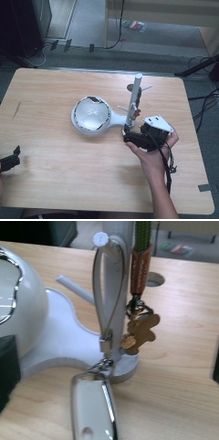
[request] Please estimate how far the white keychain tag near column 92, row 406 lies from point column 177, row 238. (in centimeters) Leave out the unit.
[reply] 216.8
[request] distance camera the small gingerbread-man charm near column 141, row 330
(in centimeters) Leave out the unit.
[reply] 19.5
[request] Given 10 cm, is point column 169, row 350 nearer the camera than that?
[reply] no
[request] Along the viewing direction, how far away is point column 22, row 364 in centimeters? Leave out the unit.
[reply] 21.6
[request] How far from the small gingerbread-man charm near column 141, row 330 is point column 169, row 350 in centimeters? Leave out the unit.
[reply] 7.5
